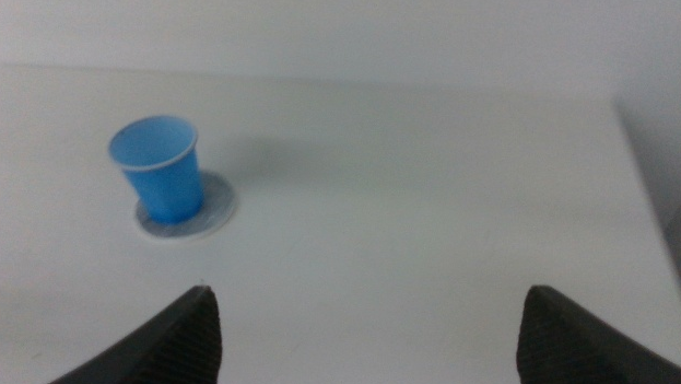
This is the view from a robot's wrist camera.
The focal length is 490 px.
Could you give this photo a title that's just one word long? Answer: Cup
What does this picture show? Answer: A blue cup stands on a round grey disc on a pale, mostly empty surface, with two dark gripper fingers poking in at the bottom.
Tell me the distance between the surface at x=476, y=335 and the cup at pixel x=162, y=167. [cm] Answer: 26.7
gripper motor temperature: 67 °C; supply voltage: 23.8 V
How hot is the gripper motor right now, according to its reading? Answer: 67 °C
